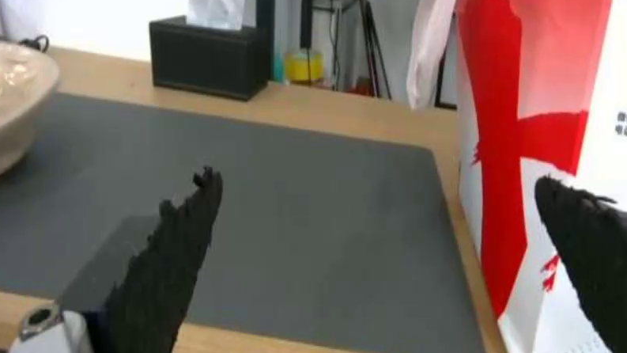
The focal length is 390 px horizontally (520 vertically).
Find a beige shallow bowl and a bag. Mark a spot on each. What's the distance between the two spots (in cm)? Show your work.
Beige shallow bowl: at (13, 77), depth ≈ 48.6 cm
Bag: at (592, 85), depth ≈ 23.5 cm
Difference across the image ≈ 58.3 cm
Depth difference = 48.6 - 23.5 = 25.1 cm
Total distance = √(difference across the image² + depth difference²) = √(58.3² + 25.1²) = 63.5 cm
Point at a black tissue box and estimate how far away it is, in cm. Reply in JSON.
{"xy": [194, 58], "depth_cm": 74.0}
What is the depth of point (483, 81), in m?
0.309
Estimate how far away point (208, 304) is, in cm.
33.5
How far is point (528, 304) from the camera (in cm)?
28.5
